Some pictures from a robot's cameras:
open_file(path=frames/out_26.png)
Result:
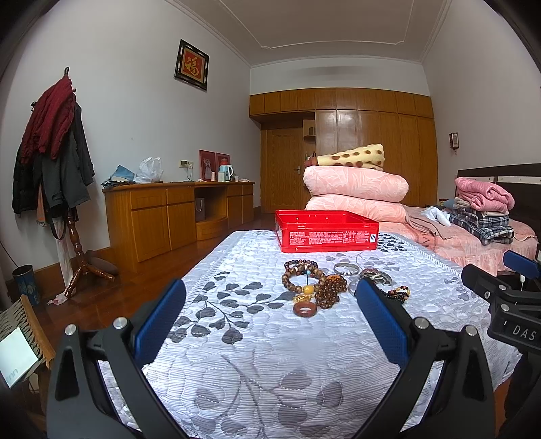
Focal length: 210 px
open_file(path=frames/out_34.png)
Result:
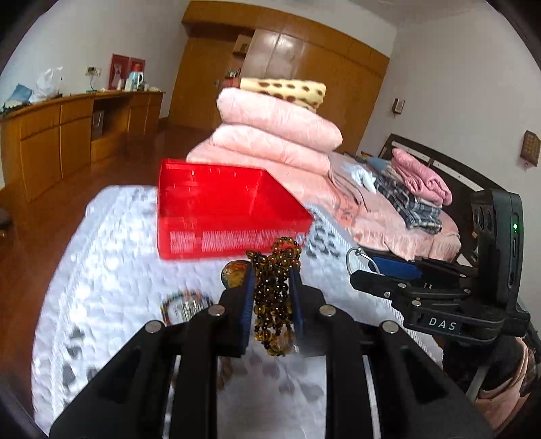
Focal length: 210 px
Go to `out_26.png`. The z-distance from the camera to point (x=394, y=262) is 37.8 centimetres.
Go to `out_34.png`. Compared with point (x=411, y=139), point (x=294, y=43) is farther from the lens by 36.1 centimetres.
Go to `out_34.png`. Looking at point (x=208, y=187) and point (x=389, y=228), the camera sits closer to point (x=208, y=187).
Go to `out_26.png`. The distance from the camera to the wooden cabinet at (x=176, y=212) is 172.6 centimetres.
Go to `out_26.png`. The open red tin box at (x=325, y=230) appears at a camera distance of 45.1 centimetres.
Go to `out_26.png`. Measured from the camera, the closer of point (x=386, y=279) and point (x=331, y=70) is point (x=386, y=279).
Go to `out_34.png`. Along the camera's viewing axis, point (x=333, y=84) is 276.0 centimetres out.
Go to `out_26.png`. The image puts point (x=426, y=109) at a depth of 260.3 centimetres.
